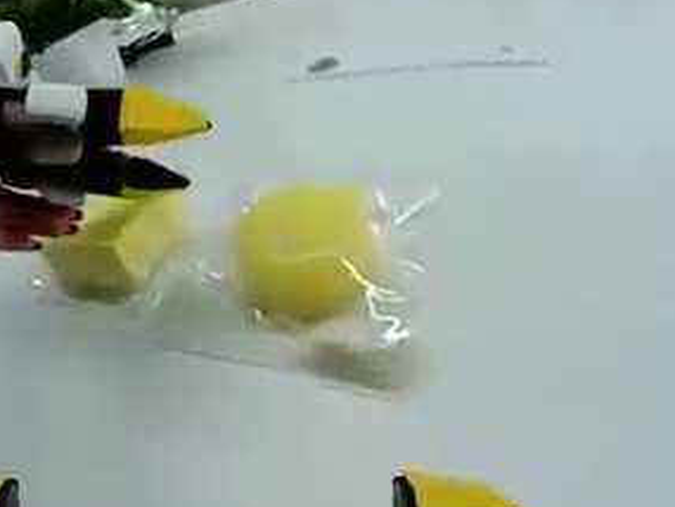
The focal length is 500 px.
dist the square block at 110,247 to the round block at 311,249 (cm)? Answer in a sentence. As the crow flies, the square block at 110,247 to the round block at 311,249 is 14.5 cm.
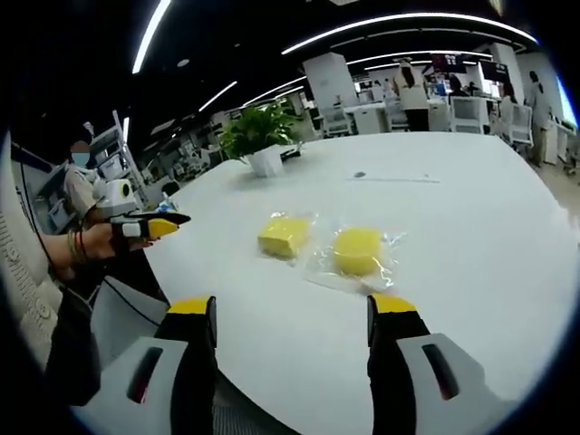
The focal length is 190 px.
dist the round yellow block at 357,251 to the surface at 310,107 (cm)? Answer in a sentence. As the crow flies, the round yellow block at 357,251 to the surface at 310,107 is 591.9 cm.
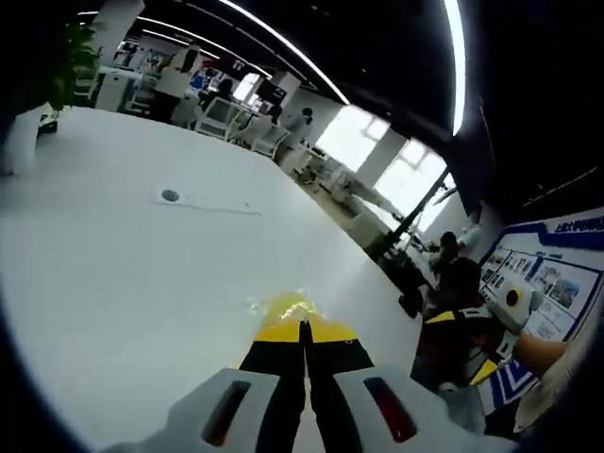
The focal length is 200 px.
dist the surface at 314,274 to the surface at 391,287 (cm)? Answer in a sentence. As the crow flies, the surface at 314,274 to the surface at 391,287 is 40.3 cm.
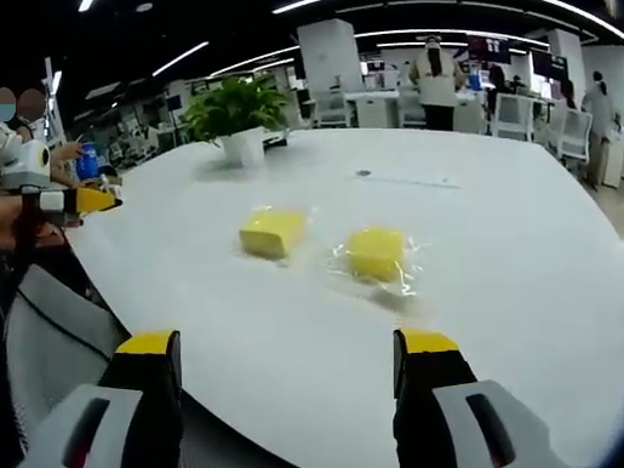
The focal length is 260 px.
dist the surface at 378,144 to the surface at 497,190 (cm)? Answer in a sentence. As the crow flies, the surface at 378,144 to the surface at 497,190 is 49.7 cm.
